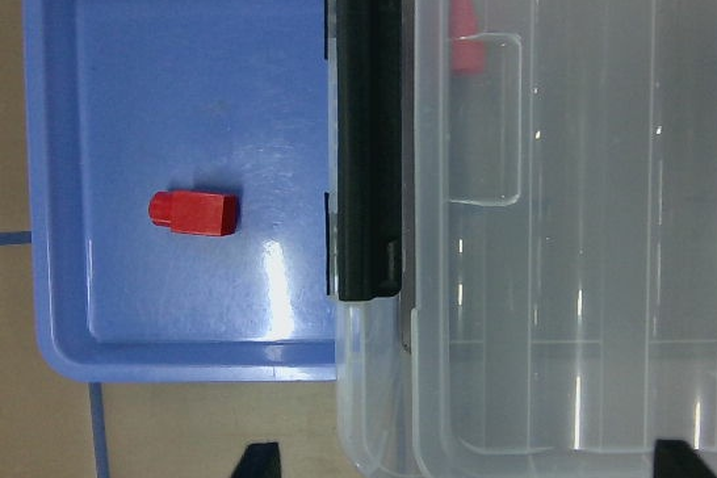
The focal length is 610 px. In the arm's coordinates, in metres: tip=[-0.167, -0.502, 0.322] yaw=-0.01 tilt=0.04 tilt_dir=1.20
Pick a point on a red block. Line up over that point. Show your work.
Red block: at (188, 212)
Where the gripper would land: (433, 275)
Gap right in the image: about -0.183 m
Gap up in the image: about 0.051 m
Image right, in the arm's axes = (cos(yaw), sin(yaw)) = (cos(-0.01), sin(-0.01)) = (1.000, -0.010)
Image up, in the arm's axes = (-sin(yaw), cos(yaw)) = (0.010, 1.000)
Move = gap right * image right + gap up * image up = -0.183 * (1.000, -0.010) + 0.051 * (0.010, 1.000) = (-0.182, 0.053) m
Goal = tip + move = (-0.167, -0.502) + (-0.182, 0.053) = (-0.349, -0.449) m
Distance to move = sqrt((-0.182)^2 + 0.053^2) = 0.190 m
Lined up before moving (within 0.02 m)? 0.190 >= 0.02, so no
